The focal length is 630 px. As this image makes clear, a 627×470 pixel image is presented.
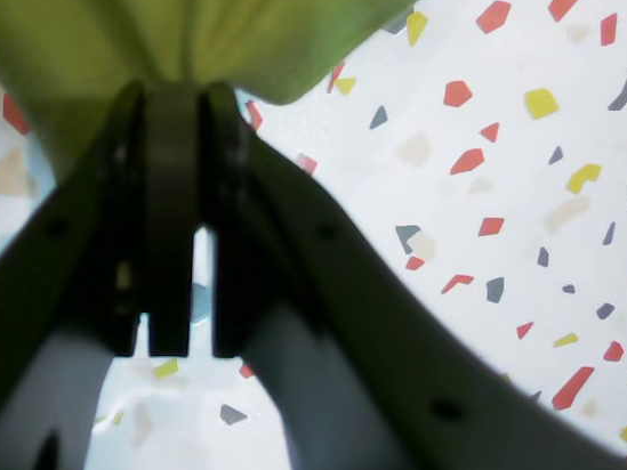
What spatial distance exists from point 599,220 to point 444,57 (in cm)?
8.8

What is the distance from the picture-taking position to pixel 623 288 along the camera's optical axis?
261 millimetres

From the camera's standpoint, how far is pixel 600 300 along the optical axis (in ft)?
0.854

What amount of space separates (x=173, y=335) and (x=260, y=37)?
0.082 metres

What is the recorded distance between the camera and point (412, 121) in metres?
0.207

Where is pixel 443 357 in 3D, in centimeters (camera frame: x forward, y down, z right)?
(6.9, 1.2, 1.3)

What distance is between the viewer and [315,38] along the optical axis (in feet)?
0.501

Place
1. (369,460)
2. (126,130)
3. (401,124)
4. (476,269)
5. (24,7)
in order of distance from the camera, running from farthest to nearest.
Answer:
(476,269) > (401,124) > (24,7) > (126,130) > (369,460)

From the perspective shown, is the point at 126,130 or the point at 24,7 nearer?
the point at 126,130

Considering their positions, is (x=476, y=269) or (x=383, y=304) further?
(x=476, y=269)

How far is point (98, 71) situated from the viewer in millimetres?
138

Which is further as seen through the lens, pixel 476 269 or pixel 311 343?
pixel 476 269

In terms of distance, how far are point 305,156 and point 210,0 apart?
0.069 metres

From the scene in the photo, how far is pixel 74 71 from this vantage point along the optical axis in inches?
5.39

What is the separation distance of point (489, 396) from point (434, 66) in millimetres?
155

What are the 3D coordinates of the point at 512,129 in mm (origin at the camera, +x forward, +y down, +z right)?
(220, -35, 63)

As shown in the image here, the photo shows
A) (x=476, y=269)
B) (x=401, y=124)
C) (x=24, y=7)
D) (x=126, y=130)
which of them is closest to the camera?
(x=126, y=130)

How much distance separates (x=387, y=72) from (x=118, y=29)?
3.54 inches

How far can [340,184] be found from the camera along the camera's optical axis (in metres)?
0.208

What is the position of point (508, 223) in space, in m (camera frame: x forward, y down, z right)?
(0.234, -0.005, 0.065)

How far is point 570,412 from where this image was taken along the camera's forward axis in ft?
0.914

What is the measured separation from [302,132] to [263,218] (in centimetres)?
11.3

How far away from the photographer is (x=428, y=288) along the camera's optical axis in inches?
9.24
